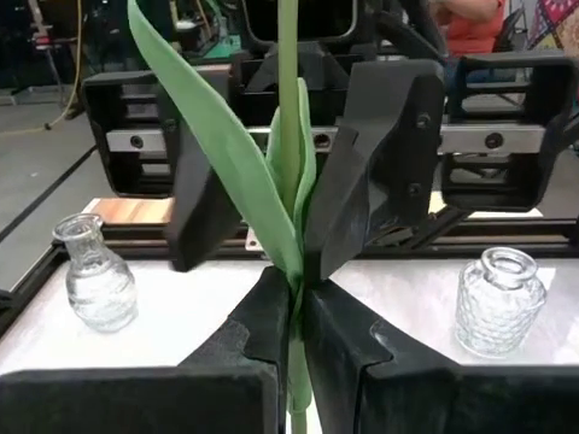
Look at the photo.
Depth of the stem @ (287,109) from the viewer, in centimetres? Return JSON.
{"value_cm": 10.3}
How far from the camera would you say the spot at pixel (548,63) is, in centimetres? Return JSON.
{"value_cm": 13.8}
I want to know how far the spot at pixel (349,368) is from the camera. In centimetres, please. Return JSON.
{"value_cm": 6.4}
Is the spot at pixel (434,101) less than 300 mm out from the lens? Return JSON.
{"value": true}
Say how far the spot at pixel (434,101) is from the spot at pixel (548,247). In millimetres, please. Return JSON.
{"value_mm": 489}
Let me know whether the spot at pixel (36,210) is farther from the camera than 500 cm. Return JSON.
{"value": false}
